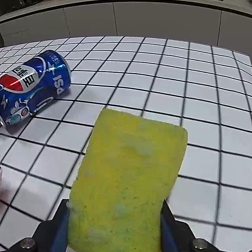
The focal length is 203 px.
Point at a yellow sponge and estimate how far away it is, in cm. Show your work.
Location: (126, 185)
Endpoints: (73, 181), (164, 201)
Size in the image = √((164 - 73)² + (201 - 181)²) = 93 px
True size ≈ 5.4 cm
Distance from the camera = focal length · true size / size in the image = 203 · 5.4 / 93 = 11.8 cm
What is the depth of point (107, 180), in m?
0.114
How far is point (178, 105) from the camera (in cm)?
23.2
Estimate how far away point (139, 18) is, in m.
1.234
